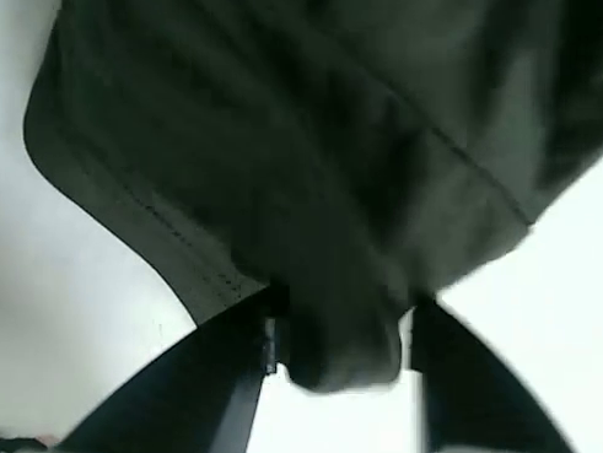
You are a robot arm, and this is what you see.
Input: Is the distance from the camera to the spot at (x=50, y=233) greater than the distance to the spot at (x=496, y=408)? Write 1 for yes and 0 for no.
Output: 1
Input: Using depth, how far is the spot at (x=496, y=408) from the spot at (x=30, y=344), in millimeters? A rough figure will do.
Output: roughly 142 millimetres
Input: In terms of depth, which comes first from the camera: the spot at (x=575, y=206) or the spot at (x=457, y=425)?
Output: the spot at (x=457, y=425)
